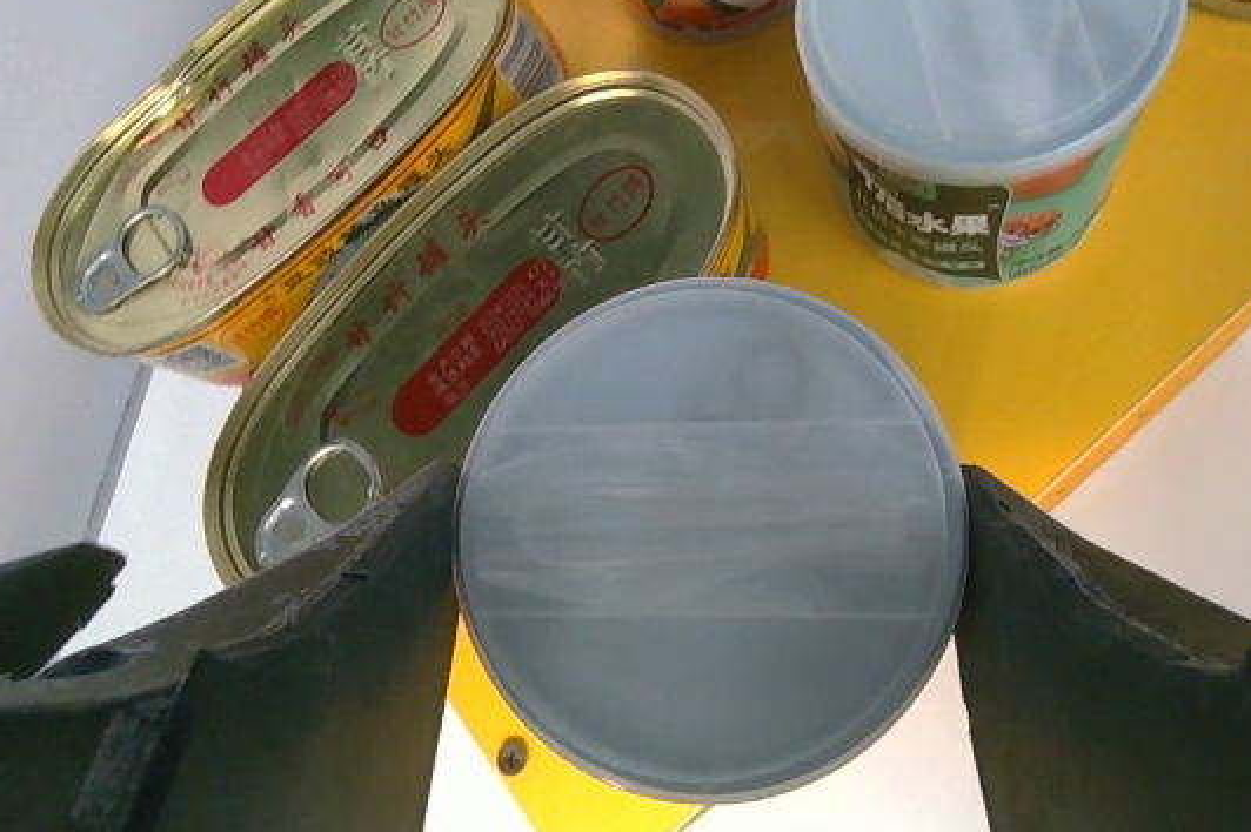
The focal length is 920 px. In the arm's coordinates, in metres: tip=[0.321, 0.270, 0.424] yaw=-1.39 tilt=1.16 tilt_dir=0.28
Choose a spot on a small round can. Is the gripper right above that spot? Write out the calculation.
Small round can: at (711, 569)
Spot straight below the gripper: (711, 484)
Gap right in the image ~ 0.003 m
Gap up in the image ~ -0.015 m
Image right, in the arm's axes = (cos(yaw), sin(yaw)) = (cos(-1.39), sin(-1.39)) = (0.180, -0.984)
Image up, in the arm's axes = (-sin(yaw), cos(yaw)) = (0.984, 0.180)
Move = gap right * image right + gap up * image up = 0.003 * (0.180, -0.984) + (-0.015) * (0.984, 0.180) = (-0.014, -0.006) m
Goal = tip + move = (0.321, 0.270) + (-0.014, -0.006) = (0.307, 0.264) m
Distance to move = sqrt((-0.014)**2 + (-0.006)**2) = 0.015 m
Lined up (within 0.02 m)? 0.015 < 0.02, so yes
